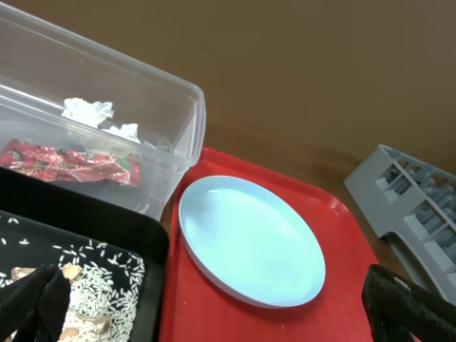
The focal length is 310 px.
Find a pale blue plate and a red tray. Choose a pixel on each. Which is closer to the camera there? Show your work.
Pale blue plate: at (252, 245), depth: about 36.2 cm
Red tray: at (203, 314), depth: about 26.8 cm
Comparison: 26.8 < 36.2
Closer to the camera: red tray
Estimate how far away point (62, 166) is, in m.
0.26
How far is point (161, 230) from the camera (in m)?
0.27
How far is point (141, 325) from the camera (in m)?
0.23
